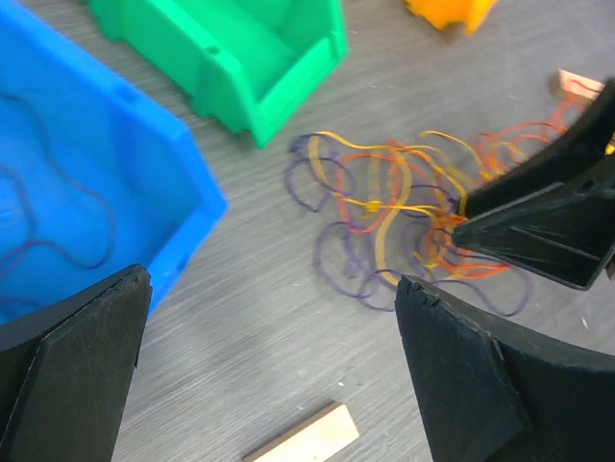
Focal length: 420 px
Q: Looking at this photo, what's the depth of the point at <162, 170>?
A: 22.6 cm
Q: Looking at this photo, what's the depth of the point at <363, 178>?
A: 35.6 cm
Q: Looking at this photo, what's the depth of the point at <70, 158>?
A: 27.4 cm
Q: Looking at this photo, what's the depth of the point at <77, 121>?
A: 23.4 cm
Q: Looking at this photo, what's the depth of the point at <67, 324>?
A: 8.9 cm
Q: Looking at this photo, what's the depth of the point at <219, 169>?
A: 31.4 cm
